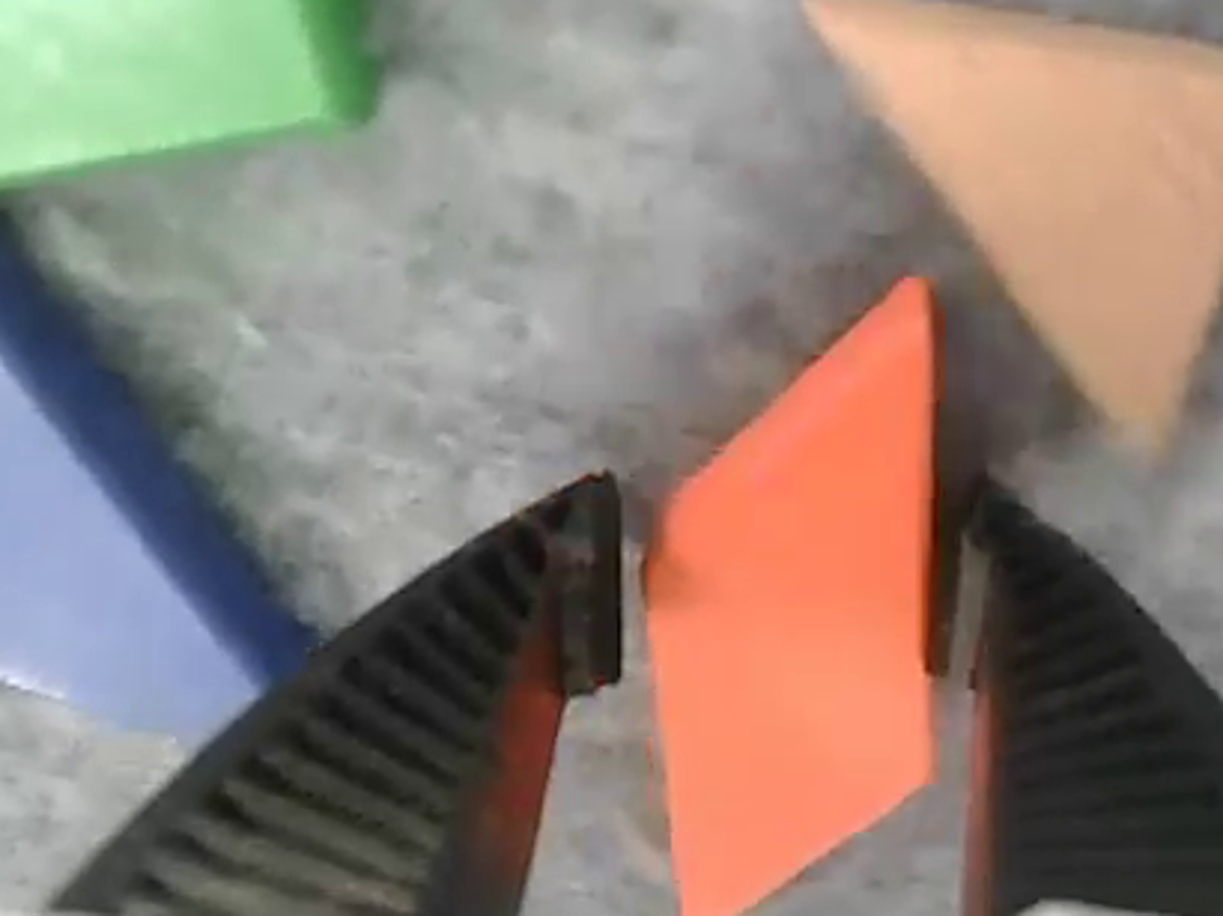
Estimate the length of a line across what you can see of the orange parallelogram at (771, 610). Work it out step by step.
Real span ≈ 2.3 cm
Opposite edges: (648, 609), (925, 613)
Apparent span = sqrt((925 - 648)^2 + (613 - 609)^2) = 277 px
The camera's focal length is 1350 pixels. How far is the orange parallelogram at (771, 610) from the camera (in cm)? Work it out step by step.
Depth = focal length * real span / apparent span = 1350 * 2.3 / 277 = 11.2 cm
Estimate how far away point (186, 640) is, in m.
0.120
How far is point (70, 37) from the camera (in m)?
0.095
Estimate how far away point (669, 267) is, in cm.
11.0
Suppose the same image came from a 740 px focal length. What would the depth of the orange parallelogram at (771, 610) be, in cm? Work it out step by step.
Depth = focal length * real span / apparent span = 740 * 2.3 / 277 = 6.1 cm
